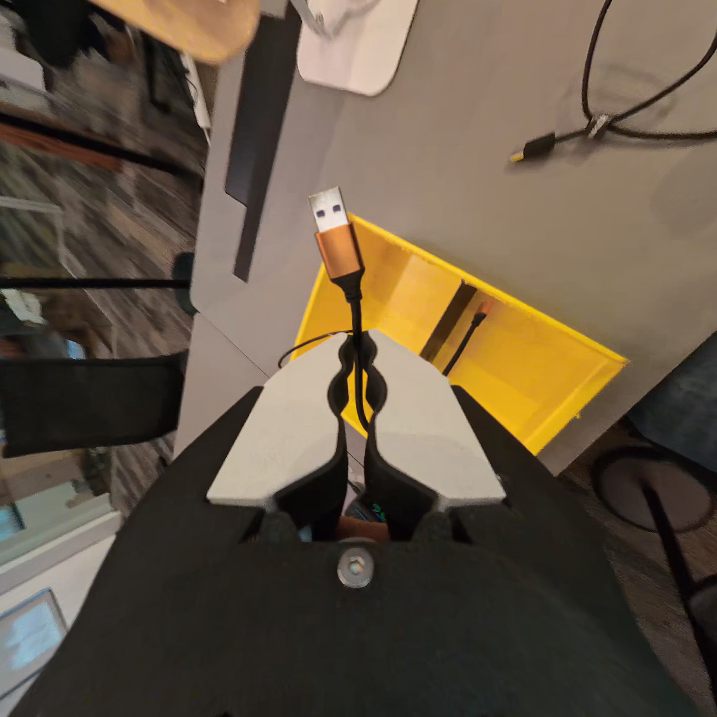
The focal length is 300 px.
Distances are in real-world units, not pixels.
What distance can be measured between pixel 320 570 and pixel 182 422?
39.24 inches

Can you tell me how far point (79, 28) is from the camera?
3.644 feet

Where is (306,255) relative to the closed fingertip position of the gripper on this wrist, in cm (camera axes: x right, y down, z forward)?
(-8.6, -15.7, 34.7)

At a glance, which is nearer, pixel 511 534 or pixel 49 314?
pixel 511 534

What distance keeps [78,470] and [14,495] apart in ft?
1.777

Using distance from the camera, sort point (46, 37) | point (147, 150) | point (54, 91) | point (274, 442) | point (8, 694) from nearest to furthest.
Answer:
point (274, 442), point (46, 37), point (147, 150), point (54, 91), point (8, 694)

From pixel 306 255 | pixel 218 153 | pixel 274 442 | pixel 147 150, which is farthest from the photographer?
pixel 147 150

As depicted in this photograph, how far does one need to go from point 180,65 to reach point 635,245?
1.983 m

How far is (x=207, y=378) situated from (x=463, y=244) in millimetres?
666

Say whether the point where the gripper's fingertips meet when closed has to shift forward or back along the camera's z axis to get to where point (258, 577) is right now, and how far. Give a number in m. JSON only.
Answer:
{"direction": "back", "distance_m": 0.095}

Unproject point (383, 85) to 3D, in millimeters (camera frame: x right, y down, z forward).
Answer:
(31, -330, 364)

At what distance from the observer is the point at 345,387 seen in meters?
0.105

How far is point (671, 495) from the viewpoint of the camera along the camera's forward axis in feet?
2.675

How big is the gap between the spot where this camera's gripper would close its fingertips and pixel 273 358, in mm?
478

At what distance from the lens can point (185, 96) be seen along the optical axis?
1490 millimetres

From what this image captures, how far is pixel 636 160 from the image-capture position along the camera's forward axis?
0.855 feet

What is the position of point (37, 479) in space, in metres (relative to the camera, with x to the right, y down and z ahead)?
(-3.663, 1.377, 3.429)

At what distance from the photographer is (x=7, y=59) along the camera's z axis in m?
2.424

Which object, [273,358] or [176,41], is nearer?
[176,41]

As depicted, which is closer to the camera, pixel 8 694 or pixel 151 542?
pixel 151 542

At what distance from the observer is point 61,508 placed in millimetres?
3898

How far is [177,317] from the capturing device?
216.1cm

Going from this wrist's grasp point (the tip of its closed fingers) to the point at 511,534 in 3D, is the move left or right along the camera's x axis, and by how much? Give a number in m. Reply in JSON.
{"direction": "right", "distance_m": 0.029}

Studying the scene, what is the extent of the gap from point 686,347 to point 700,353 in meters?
0.027

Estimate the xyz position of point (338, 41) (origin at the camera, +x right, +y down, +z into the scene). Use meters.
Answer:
(-0.025, -0.404, 0.384)

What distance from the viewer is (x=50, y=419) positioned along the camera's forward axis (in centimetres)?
95.4

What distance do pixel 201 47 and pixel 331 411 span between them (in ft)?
1.232
